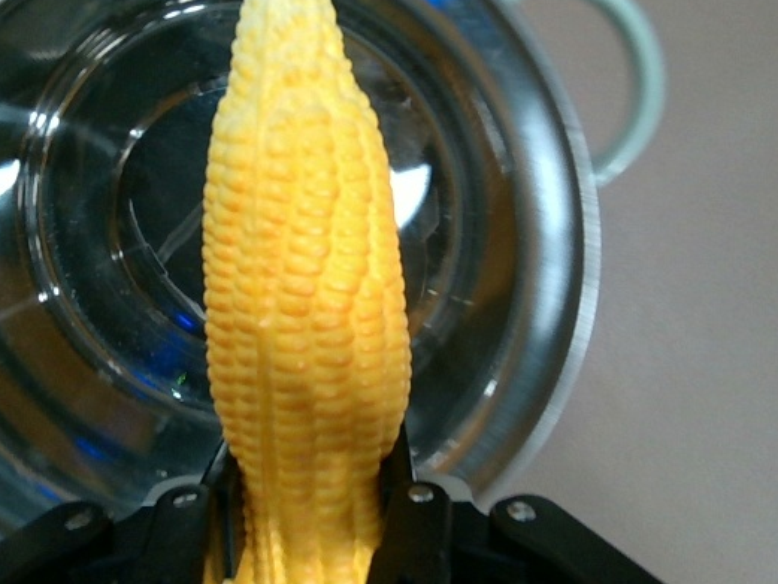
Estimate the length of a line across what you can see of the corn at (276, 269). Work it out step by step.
True size ~ 4.3 cm
Endpoints: (205, 274), (400, 263)
Apparent size = sqrt((400 - 205)**2 + (274 - 263)**2) = 195 px
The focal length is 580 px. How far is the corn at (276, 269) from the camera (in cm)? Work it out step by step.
Distance = focal length * true size / apparent size = 580 * 4.3 / 195 = 12.8 cm
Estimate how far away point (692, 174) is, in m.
0.311
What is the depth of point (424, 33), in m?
0.190
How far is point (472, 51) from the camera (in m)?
0.184
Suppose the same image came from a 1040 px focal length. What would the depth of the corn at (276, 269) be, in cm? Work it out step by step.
Distance = focal length * true size / apparent size = 1040 * 4.3 / 195 = 22.9 cm
